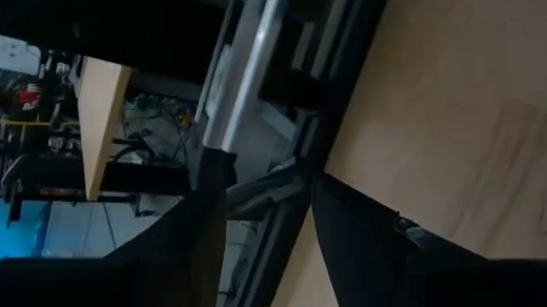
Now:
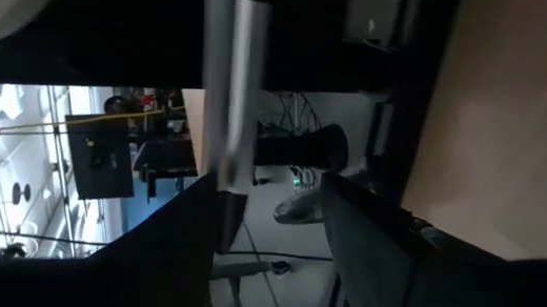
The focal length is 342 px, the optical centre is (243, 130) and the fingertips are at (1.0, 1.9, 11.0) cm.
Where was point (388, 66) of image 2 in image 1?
[319, 91]
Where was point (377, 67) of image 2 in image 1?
[311, 91]
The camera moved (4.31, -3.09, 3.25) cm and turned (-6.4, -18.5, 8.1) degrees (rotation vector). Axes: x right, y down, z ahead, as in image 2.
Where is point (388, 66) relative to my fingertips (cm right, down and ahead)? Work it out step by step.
In image 1: (319, 91)
Lens distortion: small
Corrected for the turn = (319, 91) rotated by (6.4, 18.5, -8.1) degrees = (441, 22)
Disparity in x = 441 - 388 = 53 px
Pixels from centre = 441 - 243 = 198 px
Depth = (focal length * move right - pixels from centre * move ahead) / disparity = (342 * 4.31 - 198 * 3.25) / 53 = (1474.02 - 643.5) / 53 = 830.52 / 53 = 15.7 cm
Right of the camera = (x - centre x) * depth / focal length = (388 - 243) * 15.7 / 342 = 6.7 cm
Down from the camera = (y - centre y) * depth / focal length = (66 - 130) * 15.7 / 342 = -2.9 cm
From the fingertips = (right, down, depth) - fingertips = (6.7, -2.9, 15.7) - (1.0, 1.9, 11.0) = (5.7, -4.8, 4.7) cm
Between the fingers? no
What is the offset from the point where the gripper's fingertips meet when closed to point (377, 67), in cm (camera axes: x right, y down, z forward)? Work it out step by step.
In image 1: (311, 91)
Lens distortion: small
Corrected for the turn = (311, 91) rotated by (6.4, 18.5, -8.1) degrees = (431, 24)
Disparity in x = 431 - 377 = 54 px
Pixels from centre = 431 - 243 = 188 px
Depth = (focal length * move right - pixels from centre * move ahead) / disparity = (342 * 4.31 - 188 * 3.25) / 54 = (1474.02 - 611) / 54 = 863.02 / 54 = 16.0 cm
Right of the camera = (x - centre x) * depth / focal length = (377 - 243) * 16.0 / 342 = 6.3 cm
Down from the camera = (y - centre y) * depth / focal length = (67 - 130) * 16.0 / 342 = -2.9 cm
From the fingertips = (right, down, depth) - fingertips = (6.3, -2.9, 16.0) - (1.0, 1.9, 11.0) = (5.3, -4.8, 5.0) cm
Between the fingers? no
